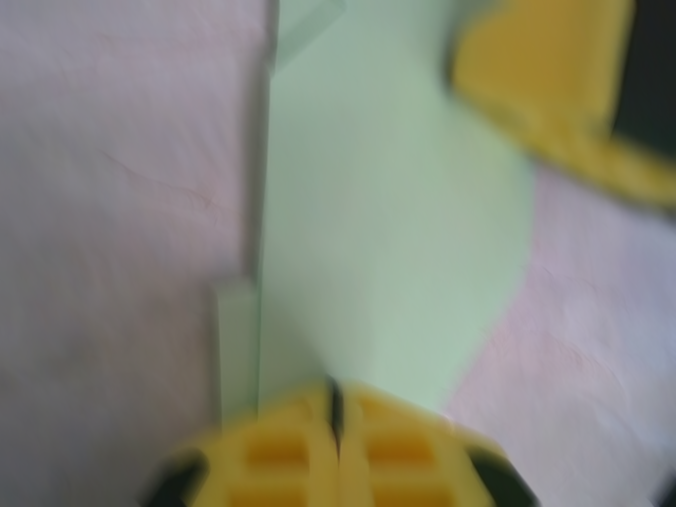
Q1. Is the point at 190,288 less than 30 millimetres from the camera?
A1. No

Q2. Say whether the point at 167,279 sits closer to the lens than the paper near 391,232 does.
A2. Yes

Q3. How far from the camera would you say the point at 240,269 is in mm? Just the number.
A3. 79

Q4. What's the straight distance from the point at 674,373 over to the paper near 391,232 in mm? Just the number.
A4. 281

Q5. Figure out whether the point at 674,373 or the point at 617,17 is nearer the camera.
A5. point at 617,17

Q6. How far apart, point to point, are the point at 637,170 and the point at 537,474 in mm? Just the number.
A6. 129

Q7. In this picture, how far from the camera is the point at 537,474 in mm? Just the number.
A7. 166

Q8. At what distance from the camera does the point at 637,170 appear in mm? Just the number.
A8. 96

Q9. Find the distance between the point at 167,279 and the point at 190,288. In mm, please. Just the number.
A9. 4

